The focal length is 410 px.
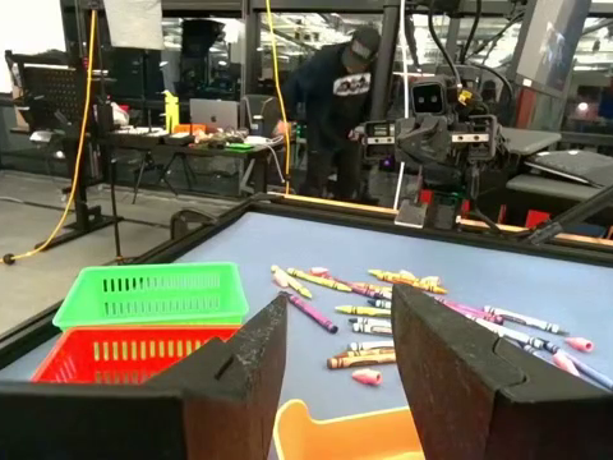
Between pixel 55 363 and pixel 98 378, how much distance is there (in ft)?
0.127

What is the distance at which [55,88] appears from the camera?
216.5 centimetres

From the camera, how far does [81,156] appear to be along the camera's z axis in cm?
237.2

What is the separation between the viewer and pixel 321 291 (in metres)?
0.519

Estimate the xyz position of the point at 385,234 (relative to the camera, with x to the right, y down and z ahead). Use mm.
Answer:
(138, 8, 737)

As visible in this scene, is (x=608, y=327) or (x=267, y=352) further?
(x=608, y=327)

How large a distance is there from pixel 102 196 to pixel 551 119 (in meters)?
3.609

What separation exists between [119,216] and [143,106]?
38.23 inches

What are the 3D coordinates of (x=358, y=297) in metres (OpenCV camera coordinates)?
(0.063, 0.083, 0.511)

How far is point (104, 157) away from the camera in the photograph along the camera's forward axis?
9.158 feet

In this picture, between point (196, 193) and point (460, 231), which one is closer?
point (460, 231)

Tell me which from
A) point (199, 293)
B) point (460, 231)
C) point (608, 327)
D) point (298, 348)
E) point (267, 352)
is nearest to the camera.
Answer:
point (267, 352)

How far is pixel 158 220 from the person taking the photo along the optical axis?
3.234 metres

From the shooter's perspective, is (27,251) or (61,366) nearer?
(61,366)

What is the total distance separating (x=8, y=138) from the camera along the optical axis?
3854mm

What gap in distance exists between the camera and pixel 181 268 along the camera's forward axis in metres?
0.428

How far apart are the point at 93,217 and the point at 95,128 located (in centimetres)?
104.8

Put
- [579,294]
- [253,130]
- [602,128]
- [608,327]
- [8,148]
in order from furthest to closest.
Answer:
[8,148], [602,128], [253,130], [579,294], [608,327]

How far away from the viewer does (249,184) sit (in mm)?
2392

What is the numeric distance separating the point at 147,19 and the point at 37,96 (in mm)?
1343

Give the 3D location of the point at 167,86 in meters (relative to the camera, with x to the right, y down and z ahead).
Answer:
(-1.212, -1.255, 3.581)

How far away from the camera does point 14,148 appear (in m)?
3.870

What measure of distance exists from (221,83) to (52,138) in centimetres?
159.8
